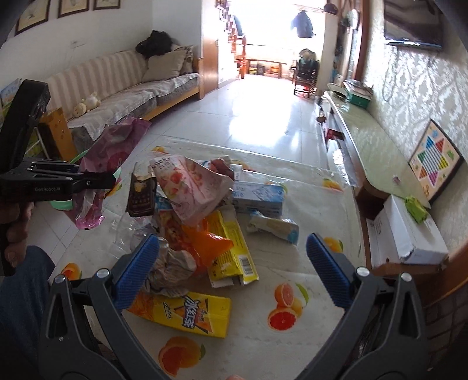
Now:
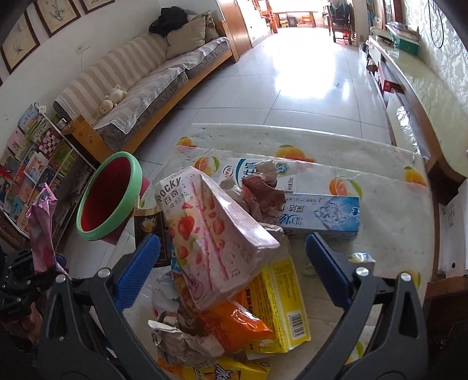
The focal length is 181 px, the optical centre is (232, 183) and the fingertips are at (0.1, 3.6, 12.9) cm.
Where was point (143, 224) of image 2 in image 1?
[135, 184]
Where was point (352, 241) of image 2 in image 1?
[280, 214]
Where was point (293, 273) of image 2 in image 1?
[239, 231]
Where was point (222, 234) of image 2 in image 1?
[200, 180]
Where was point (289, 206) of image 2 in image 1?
[235, 187]
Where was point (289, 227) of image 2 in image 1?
[235, 197]
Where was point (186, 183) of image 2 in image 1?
[175, 159]
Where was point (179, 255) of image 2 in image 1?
[170, 193]
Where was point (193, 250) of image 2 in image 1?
[182, 187]
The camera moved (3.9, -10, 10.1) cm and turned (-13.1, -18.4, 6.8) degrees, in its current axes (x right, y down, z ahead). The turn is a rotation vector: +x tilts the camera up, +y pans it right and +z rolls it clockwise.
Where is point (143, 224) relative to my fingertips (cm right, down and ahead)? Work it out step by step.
Same point in image 1: (135, 184)
Lens distortion: significant, but it mostly cancels in the depth
With the camera's turn undone = (135, 184) rotated by (13.1, 18.4, -6.8) degrees = (198, 151)
Disparity in y = 151 - 224 = -73 px
Pixels from centre = 151 - 183 = -32 px
Depth = (focal length * move down - pixels from centre * move ahead) / disparity = (181 * (-10) - (-32) * 10.1) / (-73) = (-1810 - (-323.2)) / (-73) = -1486.8 / (-73) = 20.4 cm
Right of the camera ~ -11.4 cm
Down from the camera ~ 5.2 cm
Offset = (right, down, depth) - fingertips = (-11.4, 5.2, 20.4) - (0.1, 3.6, 12.9) = (-11.5, 1.6, 7.5) cm
Between the fingers? no
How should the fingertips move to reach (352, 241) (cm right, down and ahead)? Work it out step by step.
Same point in image 1: (280, 214)
Lens distortion: too large to triangulate
Estimated depth ~ 18.5 cm
Right of the camera ~ 15.3 cm
Down from the camera ~ 7.4 cm
Offset = (right, down, depth) - fingertips = (15.3, 7.4, 18.5) - (0.1, 3.6, 12.9) = (15.2, 3.8, 5.6) cm
Between the fingers? no
